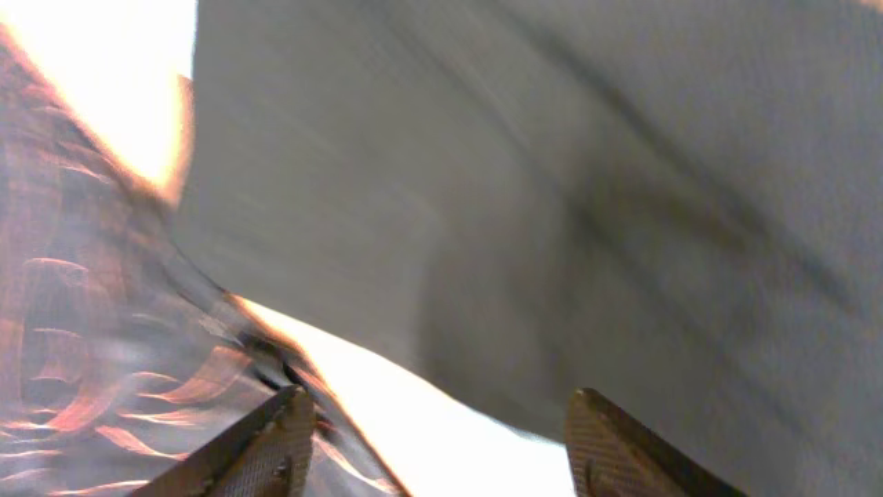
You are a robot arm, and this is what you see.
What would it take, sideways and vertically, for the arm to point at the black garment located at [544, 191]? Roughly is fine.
Move the gripper 3 centimeters to the right and 3 centimeters up.
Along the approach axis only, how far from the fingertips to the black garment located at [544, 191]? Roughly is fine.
The black garment located at [544, 191] is 6 centimeters ahead.
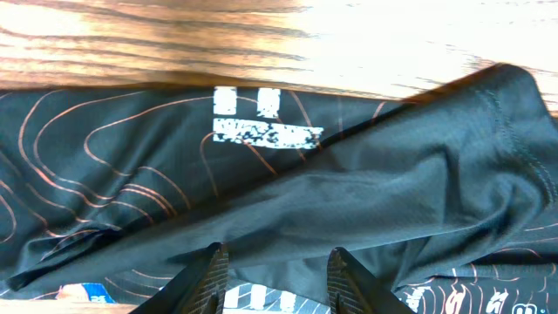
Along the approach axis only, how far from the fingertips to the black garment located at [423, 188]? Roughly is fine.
The black garment located at [423, 188] is 5 centimeters ahead.
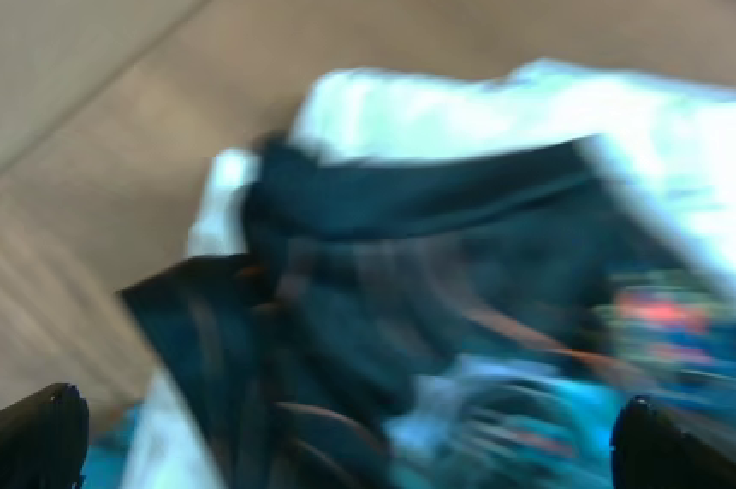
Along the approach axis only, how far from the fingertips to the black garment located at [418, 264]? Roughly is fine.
The black garment located at [418, 264] is 12 centimeters ahead.
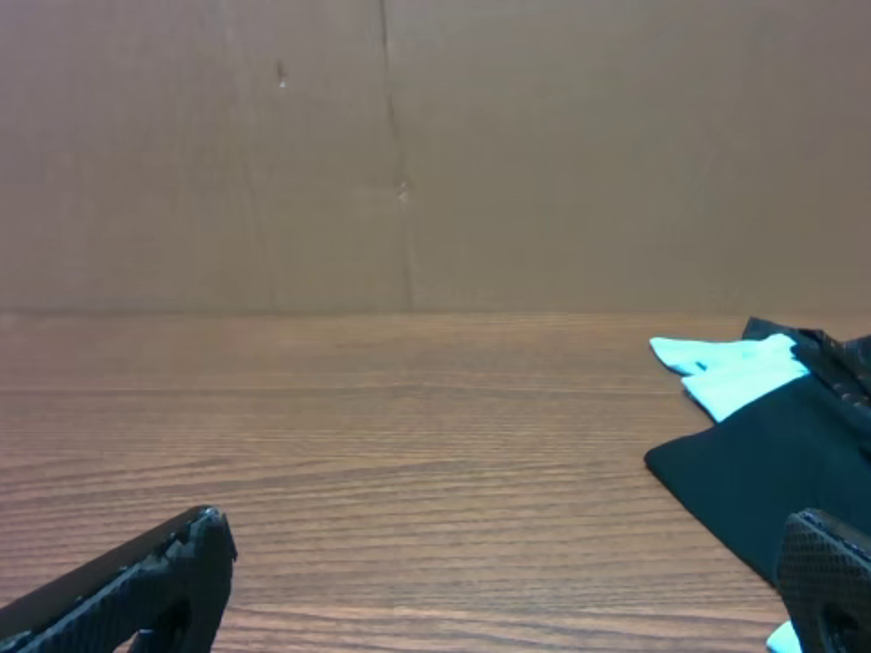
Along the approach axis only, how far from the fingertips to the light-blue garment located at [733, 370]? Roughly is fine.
The light-blue garment located at [733, 370] is 35 centimeters ahead.
